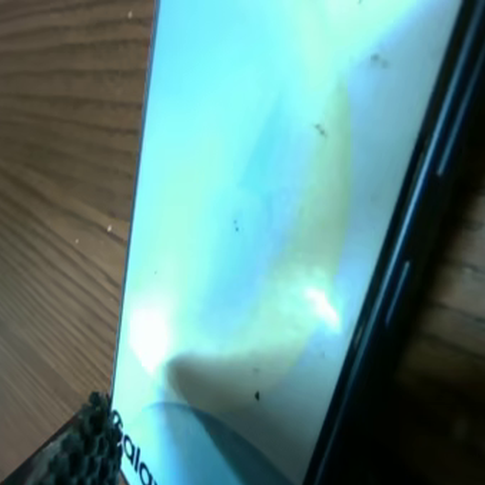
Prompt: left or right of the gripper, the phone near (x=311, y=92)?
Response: I'd say right.

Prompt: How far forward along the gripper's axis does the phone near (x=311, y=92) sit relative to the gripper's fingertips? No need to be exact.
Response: The phone near (x=311, y=92): 0.01 m.

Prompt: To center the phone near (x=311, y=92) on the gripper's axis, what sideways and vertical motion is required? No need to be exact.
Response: It's 0.01 m to the right and 0.06 m up in the gripper's frame.

